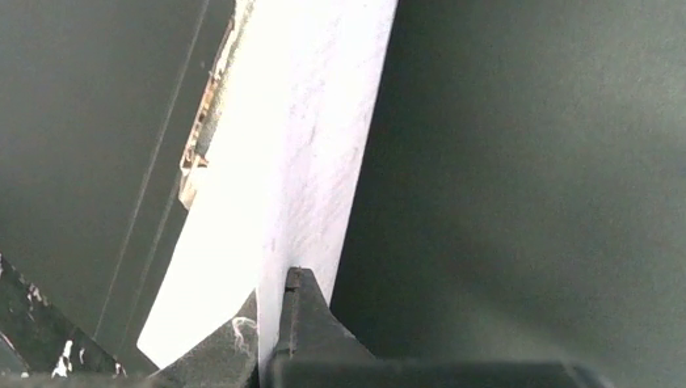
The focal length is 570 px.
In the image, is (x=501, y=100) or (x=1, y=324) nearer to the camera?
(x=501, y=100)

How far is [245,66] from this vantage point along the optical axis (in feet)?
0.846

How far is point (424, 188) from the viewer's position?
22.5 cm

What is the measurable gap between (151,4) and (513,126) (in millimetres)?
188

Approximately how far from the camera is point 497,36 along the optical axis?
20.9 centimetres

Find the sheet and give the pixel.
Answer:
[315, 154]

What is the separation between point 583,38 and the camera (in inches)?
7.74

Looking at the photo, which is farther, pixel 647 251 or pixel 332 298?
pixel 332 298

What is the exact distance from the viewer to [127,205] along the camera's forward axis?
0.298 metres

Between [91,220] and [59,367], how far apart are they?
10.0 cm

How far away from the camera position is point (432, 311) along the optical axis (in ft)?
0.742

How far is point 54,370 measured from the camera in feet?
1.112

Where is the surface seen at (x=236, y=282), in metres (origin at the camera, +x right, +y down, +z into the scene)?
(-0.051, 0.042, 0.268)

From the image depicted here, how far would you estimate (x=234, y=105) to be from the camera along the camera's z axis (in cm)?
26.2

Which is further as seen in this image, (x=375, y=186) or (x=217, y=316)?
(x=217, y=316)

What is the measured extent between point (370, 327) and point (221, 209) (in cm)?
9.0

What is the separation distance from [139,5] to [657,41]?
23.2 centimetres

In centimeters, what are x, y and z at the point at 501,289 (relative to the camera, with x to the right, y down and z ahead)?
(5.9, 3.6, 21.3)
